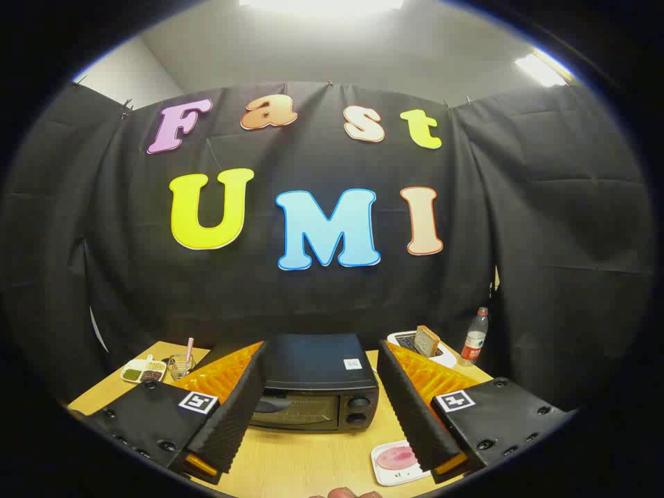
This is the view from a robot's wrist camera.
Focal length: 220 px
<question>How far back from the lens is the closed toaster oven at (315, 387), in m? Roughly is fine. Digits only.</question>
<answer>0.29</answer>
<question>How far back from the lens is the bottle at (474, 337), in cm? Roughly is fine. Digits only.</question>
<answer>52</answer>
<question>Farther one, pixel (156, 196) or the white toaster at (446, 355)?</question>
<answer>pixel (156, 196)</answer>
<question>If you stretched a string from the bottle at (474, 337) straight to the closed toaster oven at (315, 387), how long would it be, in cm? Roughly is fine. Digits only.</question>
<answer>52</answer>
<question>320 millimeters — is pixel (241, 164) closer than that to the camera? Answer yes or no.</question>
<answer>No</answer>
